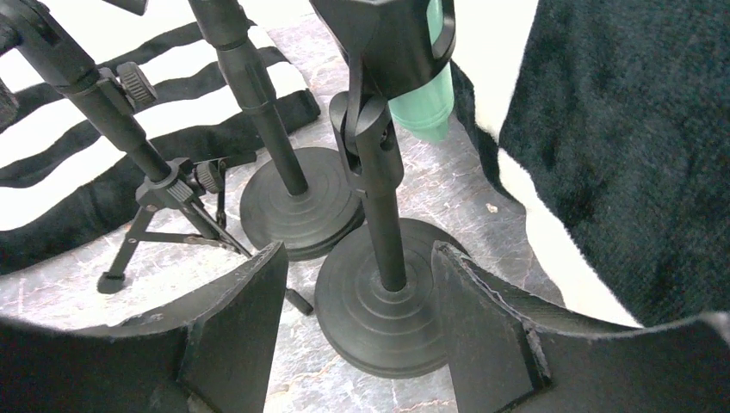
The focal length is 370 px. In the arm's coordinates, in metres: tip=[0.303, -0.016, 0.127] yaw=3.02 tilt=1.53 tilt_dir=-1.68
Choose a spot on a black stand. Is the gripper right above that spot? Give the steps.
Black stand: at (300, 204)
Going straight down, the gripper lands at: (384, 330)
Gap right in the image ≈ -0.064 m
Gap up in the image ≈ 0.102 m
Image right, in the arm's axes = (cos(yaw), sin(yaw)) = (cos(3.02), sin(3.02)) = (-0.993, 0.121)
Image up, in the arm's axes = (-sin(yaw), cos(yaw)) = (-0.121, -0.993)
Move = gap right · image right + gap up · image up = -0.064 · (-0.993, 0.121) + 0.102 · (-0.121, -0.993) = (0.051, -0.109) m
Goal = tip + move = (0.303, -0.016) + (0.051, -0.109) = (0.354, -0.125) m
Length of the move = √(0.051² + (-0.109)²) = 0.120 m
Lined up (within 0.02 m)? 0.120 ≥ 0.02, so no
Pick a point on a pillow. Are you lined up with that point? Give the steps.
Pillow: at (69, 178)
Going straight down, the gripper lands at: (384, 330)
Gap right in the image ≈ -0.287 m
Gap up in the image ≈ 0.147 m
Image right, in the arm's axes = (cos(yaw), sin(yaw)) = (cos(3.02), sin(3.02)) = (-0.993, 0.121)
Image up, in the arm's axes = (-sin(yaw), cos(yaw)) = (-0.121, -0.993)
Move = gap right · image right + gap up · image up = -0.287 · (-0.993, 0.121) + 0.147 · (-0.121, -0.993) = (0.267, -0.181) m
Goal = tip + move = (0.303, -0.016) + (0.267, -0.181) = (0.570, -0.197) m
Length of the move = √(0.267² + (-0.181)²) = 0.323 m
Lined up (within 0.02 m)? 0.323 ≥ 0.02, so no
